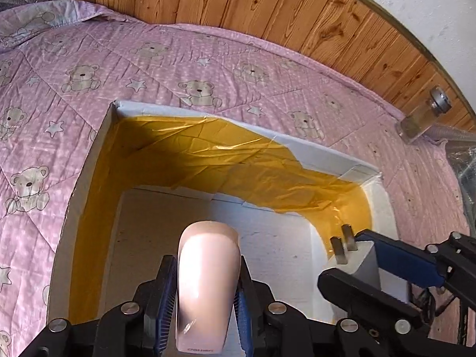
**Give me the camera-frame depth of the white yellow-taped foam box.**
17.5cm

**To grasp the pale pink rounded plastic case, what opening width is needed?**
2.4cm

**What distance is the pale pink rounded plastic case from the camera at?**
8.9cm

